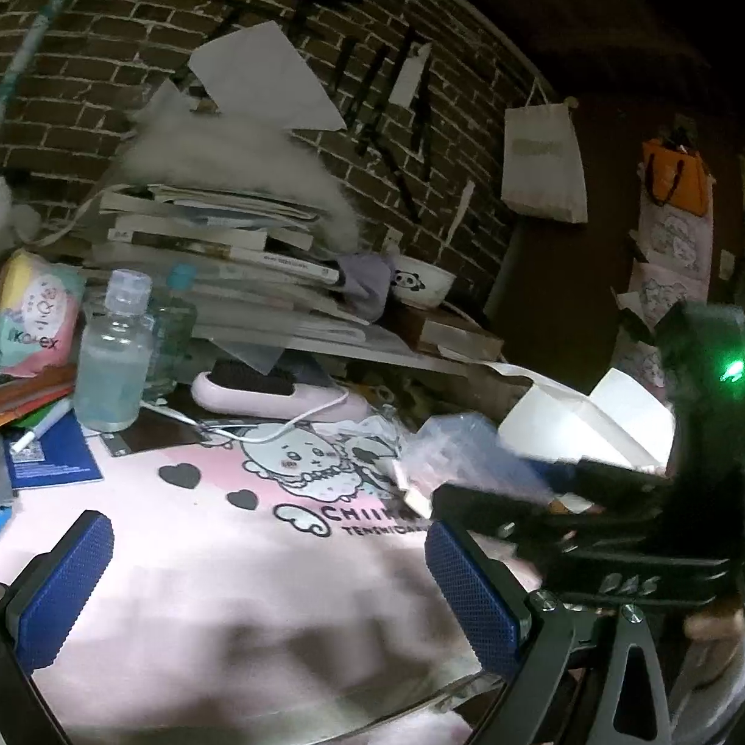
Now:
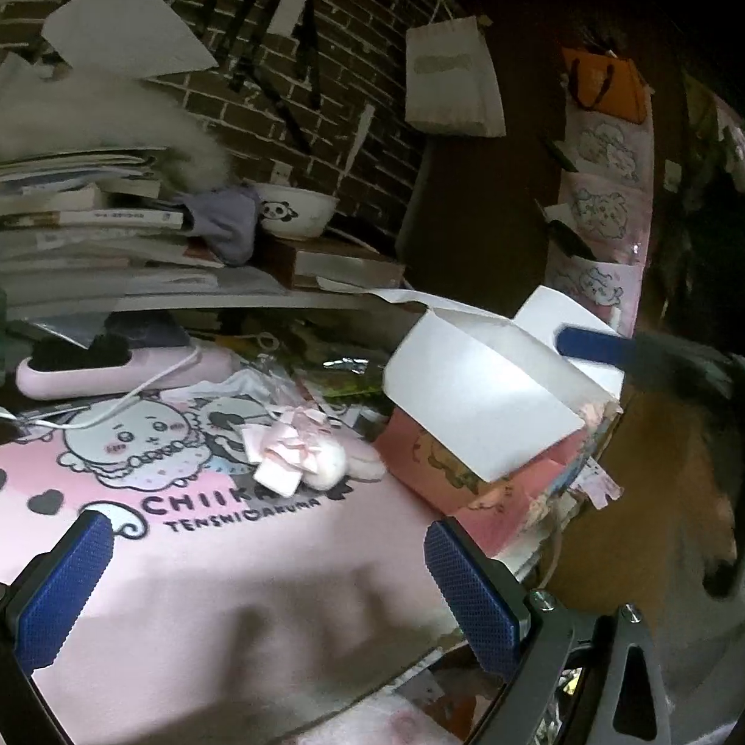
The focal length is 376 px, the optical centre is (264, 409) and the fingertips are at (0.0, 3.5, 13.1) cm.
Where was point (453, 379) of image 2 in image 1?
[550, 444]
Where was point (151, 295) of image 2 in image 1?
[315, 339]
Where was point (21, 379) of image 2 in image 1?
[198, 390]
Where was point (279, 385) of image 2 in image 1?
[401, 433]
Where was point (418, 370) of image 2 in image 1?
[524, 433]
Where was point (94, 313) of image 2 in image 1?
[270, 346]
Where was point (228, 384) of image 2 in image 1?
[364, 426]
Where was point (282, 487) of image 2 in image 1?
[423, 511]
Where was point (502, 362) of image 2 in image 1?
[591, 433]
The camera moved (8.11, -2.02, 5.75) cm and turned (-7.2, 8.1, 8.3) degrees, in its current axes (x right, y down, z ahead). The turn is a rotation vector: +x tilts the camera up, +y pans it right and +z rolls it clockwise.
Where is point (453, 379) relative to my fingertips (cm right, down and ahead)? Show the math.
In image 1: (550, 444)
Lens distortion: too large to triangulate
Estimated depth ≈ 21.6 cm
Right of the camera ≈ 11.9 cm
Down from the camera ≈ -1.9 cm
Offset = (right, down, depth) - fingertips = (11.9, -1.9, 21.6) - (0.0, 3.5, 13.1) = (11.9, -5.4, 8.5) cm
Would closing now pinch that exact spot? no
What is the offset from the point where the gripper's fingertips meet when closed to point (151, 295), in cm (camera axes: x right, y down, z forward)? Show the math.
In image 1: (315, 339)
Lens distortion: too large to triangulate
Estimated depth ≈ 30.6 cm
Right of the camera ≈ -9.8 cm
Down from the camera ≈ -9.9 cm
Offset = (right, down, depth) - fingertips = (-9.8, -9.9, 30.6) - (0.0, 3.5, 13.1) = (-9.8, -13.4, 17.5) cm
Would closing now pinch that exact spot? no
